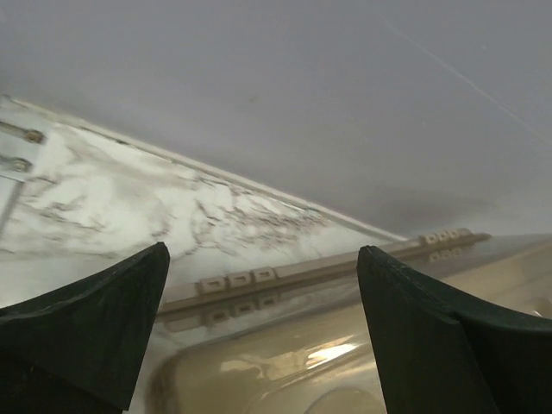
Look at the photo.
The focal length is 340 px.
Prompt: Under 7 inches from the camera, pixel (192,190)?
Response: No

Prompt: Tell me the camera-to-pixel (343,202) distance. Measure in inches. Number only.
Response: 16.5

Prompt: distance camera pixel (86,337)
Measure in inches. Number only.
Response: 3.4

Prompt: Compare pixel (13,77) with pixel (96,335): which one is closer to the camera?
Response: pixel (96,335)

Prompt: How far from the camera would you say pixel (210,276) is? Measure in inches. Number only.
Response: 13.7

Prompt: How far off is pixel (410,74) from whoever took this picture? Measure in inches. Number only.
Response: 8.2

